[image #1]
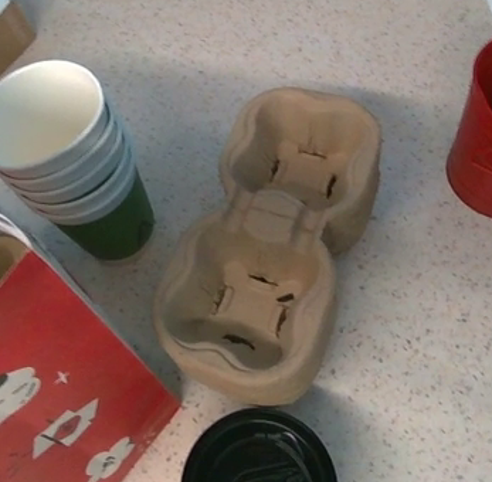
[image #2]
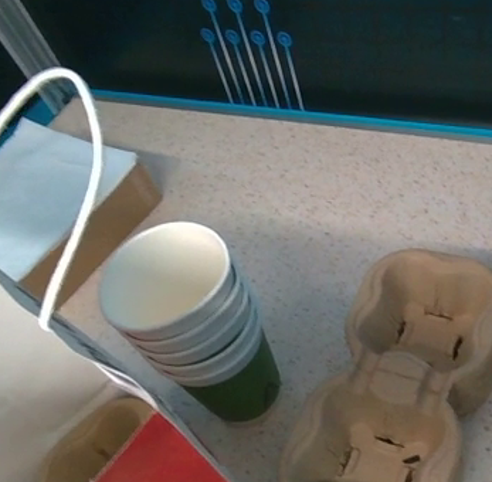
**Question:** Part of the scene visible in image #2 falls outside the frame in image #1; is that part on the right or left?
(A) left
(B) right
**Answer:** A

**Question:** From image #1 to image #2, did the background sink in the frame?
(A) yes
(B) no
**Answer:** A

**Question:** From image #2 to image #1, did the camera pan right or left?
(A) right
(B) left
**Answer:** A

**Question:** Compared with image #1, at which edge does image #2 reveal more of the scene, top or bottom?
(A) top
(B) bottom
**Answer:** A

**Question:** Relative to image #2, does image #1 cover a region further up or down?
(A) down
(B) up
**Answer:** A

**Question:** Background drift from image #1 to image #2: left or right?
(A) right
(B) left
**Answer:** A

